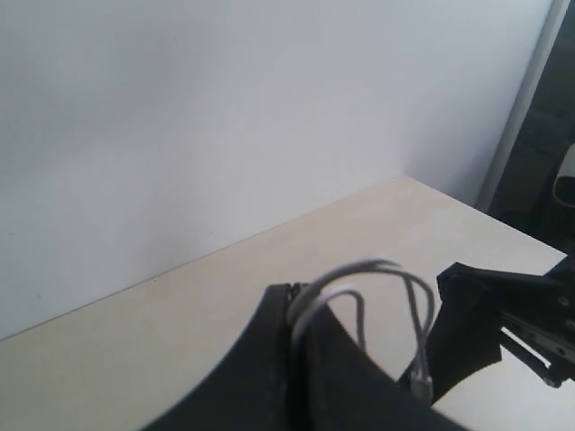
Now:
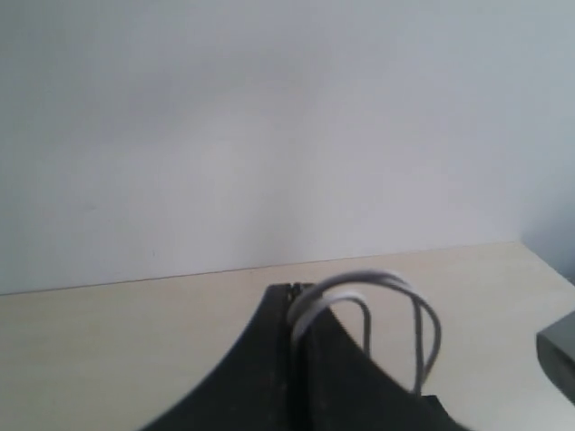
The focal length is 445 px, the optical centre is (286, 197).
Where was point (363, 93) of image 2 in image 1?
[210, 76]
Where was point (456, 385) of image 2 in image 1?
[369, 323]
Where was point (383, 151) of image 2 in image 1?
[250, 128]
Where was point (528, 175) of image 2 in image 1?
[391, 115]
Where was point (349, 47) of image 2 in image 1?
[180, 34]
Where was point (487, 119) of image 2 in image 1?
[339, 73]
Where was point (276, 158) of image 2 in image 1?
[141, 162]
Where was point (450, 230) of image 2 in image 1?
[338, 184]
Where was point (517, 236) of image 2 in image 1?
[399, 171]
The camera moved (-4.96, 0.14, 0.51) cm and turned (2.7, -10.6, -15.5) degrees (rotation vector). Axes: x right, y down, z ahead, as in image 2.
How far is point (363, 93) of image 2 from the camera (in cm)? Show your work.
In image 1: (210, 76)
Lens distortion: small
With the camera's turn undone = (210, 76) rotated by (-2.7, 10.6, 15.5) degrees = (324, 94)
Disparity in x = 324 - 363 = -39 px
Pixels from centre = 324 - 286 = 38 px
Depth = (focal length * move right - pixels from centre * move ahead) / disparity = (445 * (-4.96) - 38 * 0.51) / (-39) = (-2207.2 - 19.38) / (-39) = -2226.58 / (-39) = 57.1 cm
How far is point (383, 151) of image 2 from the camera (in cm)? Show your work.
In image 1: (250, 128)
Lens distortion: small
With the camera's turn undone = (250, 128) rotated by (-2.7, 10.6, 15.5) degrees = (349, 153)
Disparity in x = 349 - 383 = -34 px
Pixels from centre = 349 - 286 = 63 px
Depth = (focal length * move right - pixels from centre * move ahead) / disparity = (445 * (-4.96) - 63 * 0.51) / (-34) = (-2207.2 - 32.13) / (-34) = -2239.33 / (-34) = 65.9 cm
